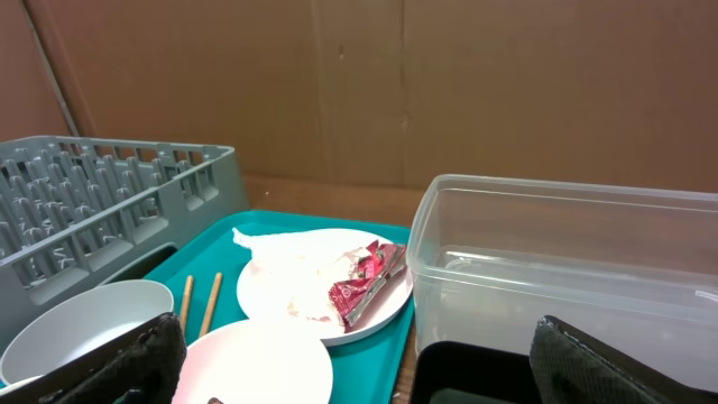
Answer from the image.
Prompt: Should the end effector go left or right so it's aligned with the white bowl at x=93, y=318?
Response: Hmm, left.

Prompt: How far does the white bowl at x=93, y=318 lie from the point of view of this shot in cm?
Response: Maybe 33.8 cm.

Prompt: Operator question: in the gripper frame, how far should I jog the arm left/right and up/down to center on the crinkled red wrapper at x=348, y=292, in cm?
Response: It's 0.8 cm to the left and 14.5 cm down.

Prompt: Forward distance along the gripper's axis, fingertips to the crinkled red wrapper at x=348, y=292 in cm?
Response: 19.8 cm forward.

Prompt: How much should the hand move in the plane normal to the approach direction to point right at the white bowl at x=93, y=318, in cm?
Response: The in-plane displacement from the gripper axis to the white bowl at x=93, y=318 amounts to 24.7 cm to the left and 17.0 cm down.

